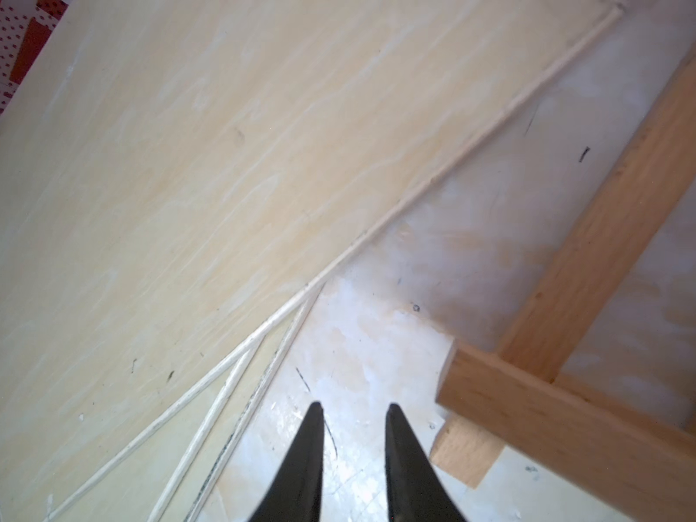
How far left or right of the fingertips is the top board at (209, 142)? I need it in inches.
Answer: left 3.7 inches
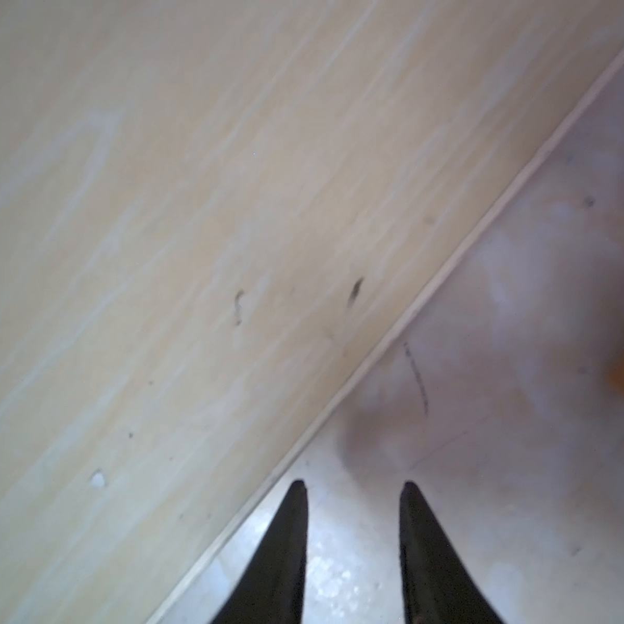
How far left or right of the fingertips is the board at (160, 198)? I need it in inches.
Answer: left 2.1 inches
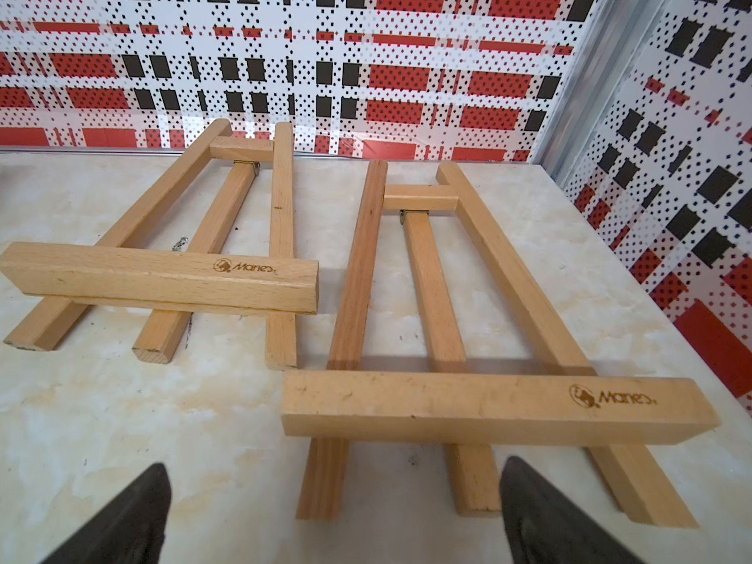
How far left or right of the fingertips is the light brown wooden easel at (369, 406)? I need it in inches.
Answer: right 0.7 inches
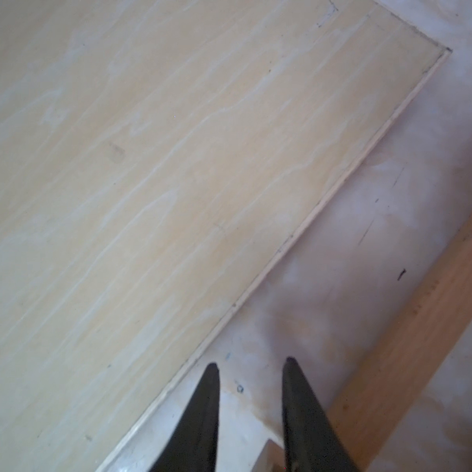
How far left or right of the fingertips is the board at (106, 153)? I need it in inches.
Answer: left 2.9 inches
